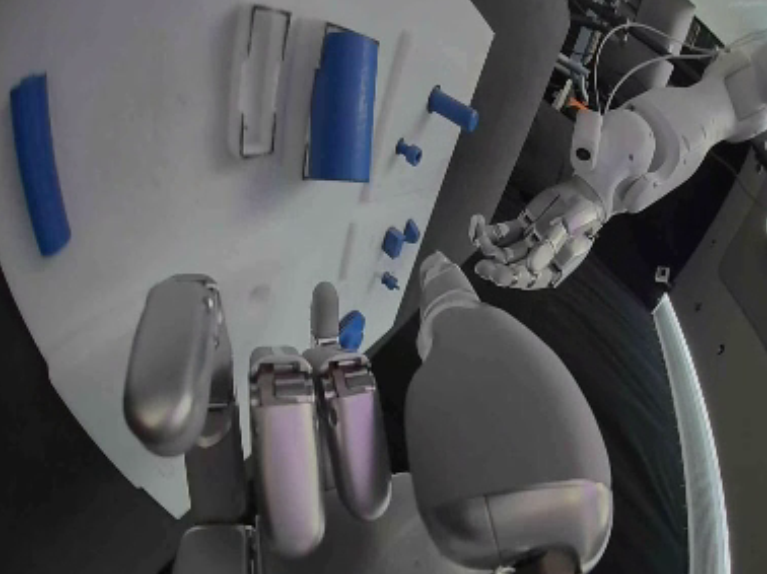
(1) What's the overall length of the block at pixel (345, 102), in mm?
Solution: approximately 59mm
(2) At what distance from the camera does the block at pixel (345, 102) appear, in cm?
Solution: approximately 11.3cm
